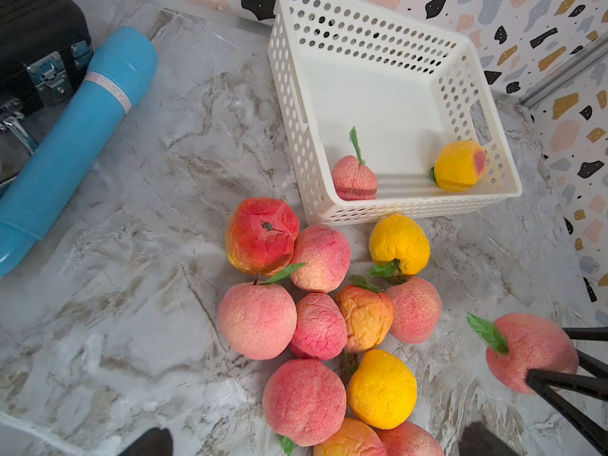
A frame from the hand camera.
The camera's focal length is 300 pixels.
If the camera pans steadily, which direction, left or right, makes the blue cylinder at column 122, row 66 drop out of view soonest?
right
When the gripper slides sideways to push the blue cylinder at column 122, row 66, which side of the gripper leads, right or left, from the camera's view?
left
